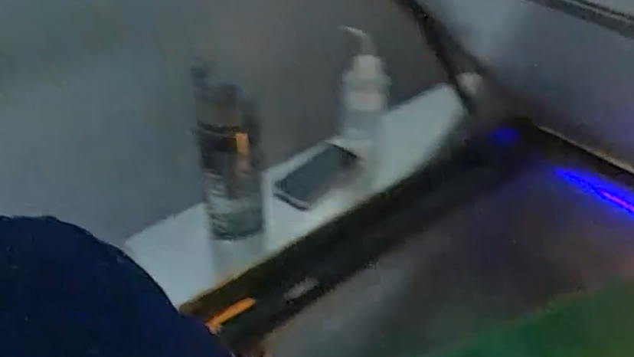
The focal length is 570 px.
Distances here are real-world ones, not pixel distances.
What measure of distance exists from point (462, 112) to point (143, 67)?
0.630 m

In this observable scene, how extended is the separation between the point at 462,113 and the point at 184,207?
0.572 meters

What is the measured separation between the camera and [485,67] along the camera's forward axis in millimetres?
1002

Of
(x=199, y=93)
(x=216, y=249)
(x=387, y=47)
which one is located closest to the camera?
(x=199, y=93)

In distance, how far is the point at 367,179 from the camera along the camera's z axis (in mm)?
1003

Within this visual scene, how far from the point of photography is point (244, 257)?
0.873m

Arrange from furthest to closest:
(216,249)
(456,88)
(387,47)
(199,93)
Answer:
(456,88) > (387,47) > (216,249) > (199,93)

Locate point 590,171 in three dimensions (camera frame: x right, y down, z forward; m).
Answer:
(0.535, -0.013, 1.124)

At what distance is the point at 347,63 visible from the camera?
1.034 meters

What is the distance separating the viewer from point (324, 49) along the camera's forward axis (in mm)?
1018

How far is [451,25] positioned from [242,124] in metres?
0.379

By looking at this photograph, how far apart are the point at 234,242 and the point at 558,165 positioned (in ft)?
2.218

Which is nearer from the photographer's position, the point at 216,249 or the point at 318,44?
the point at 216,249

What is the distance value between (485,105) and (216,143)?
582 millimetres

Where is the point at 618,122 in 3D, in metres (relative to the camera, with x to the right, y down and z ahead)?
(0.560, -0.105, 1.067)

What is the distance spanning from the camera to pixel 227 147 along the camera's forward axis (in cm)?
76.8

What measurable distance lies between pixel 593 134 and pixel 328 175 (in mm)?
524

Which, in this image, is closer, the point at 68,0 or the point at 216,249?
the point at 68,0

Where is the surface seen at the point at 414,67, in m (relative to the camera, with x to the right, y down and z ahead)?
(0.176, -0.199, 1.035)

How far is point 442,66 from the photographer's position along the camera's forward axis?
101.9 centimetres

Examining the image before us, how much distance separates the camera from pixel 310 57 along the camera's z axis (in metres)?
1.050

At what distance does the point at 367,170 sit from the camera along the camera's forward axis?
1013 mm
